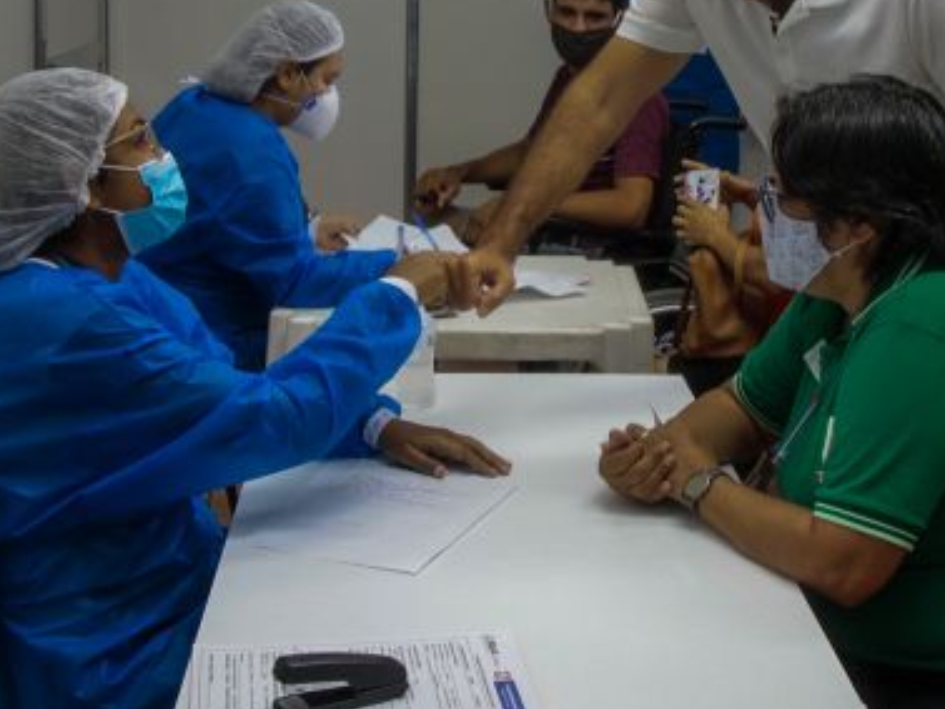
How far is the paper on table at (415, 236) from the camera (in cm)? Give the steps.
Opposite edges: (349, 241), (467, 250)
Actual size ≈ 22.8 cm
Size in the image = √((467 - 349)² + (250 - 241)²) = 118 px
Focal length ≈ 1580 px
Depth = focal length × actual size / size in the image = 1580 × 22.8 / 118 = 305.3 cm
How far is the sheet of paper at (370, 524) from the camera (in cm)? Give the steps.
Opposite edges: (239, 498), (475, 528)
Actual size ≈ 26.4 cm
Size in the image = √((475 - 239)² + (528 - 498)²) = 238 px
Depth = focal length × actual size / size in the image = 1580 × 26.4 / 238 = 175.3 cm
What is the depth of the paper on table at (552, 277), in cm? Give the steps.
Opposite edges: (514, 277), (589, 277)
Actual size ≈ 14.1 cm
Size in the image = 589 - 514 = 75 px
Depth = focal length × actual size / size in the image = 1580 × 14.1 / 75 = 297.0 cm
